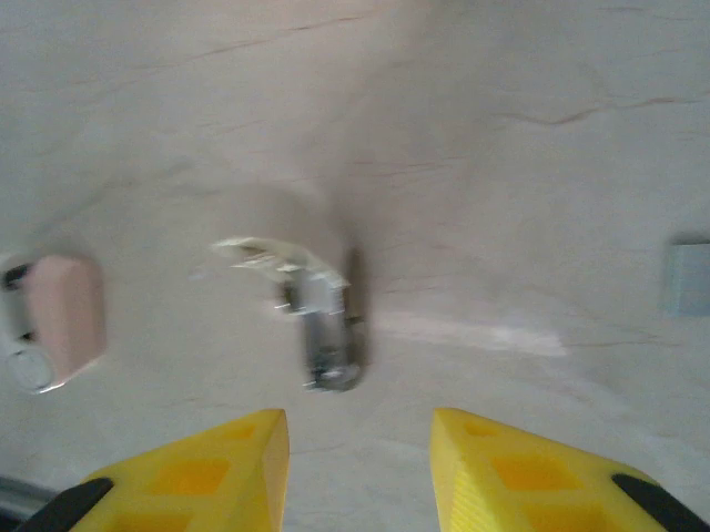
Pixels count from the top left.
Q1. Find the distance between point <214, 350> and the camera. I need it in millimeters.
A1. 207 mm

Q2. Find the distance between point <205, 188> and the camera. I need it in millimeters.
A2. 181 mm

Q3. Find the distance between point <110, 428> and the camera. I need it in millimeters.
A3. 244 mm

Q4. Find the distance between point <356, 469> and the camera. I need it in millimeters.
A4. 209 mm

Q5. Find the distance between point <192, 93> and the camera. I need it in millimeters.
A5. 169 mm

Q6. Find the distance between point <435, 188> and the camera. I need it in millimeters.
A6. 158 mm

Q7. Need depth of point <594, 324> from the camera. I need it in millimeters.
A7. 159 mm

